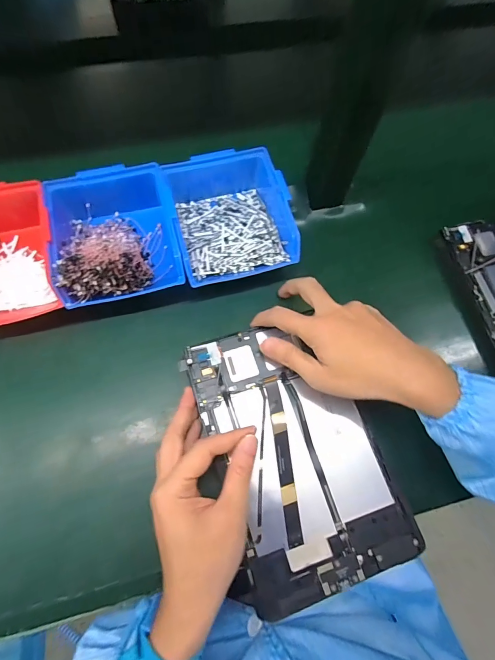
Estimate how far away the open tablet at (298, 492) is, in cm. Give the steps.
Endpoints: (222, 336), (339, 593)
Physical span: about 26.3 cm
Span in the image = sqrt((339 - 222)^2 + (593 - 336)^2) = 282 px
Focal length: about 350 px
Depth = focal length * physical span / span in the image = 350 * 26.3 / 282 = 32.6 cm
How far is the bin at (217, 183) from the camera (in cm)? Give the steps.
Endpoints: (221, 150), (251, 276)
Physical span: about 14.6 cm
Span in the image = sqrt((251 - 221)^2 + (276 - 150)^2) = 130 px
Depth = focal length * physical span / span in the image = 350 * 14.6 / 130 = 39.3 cm
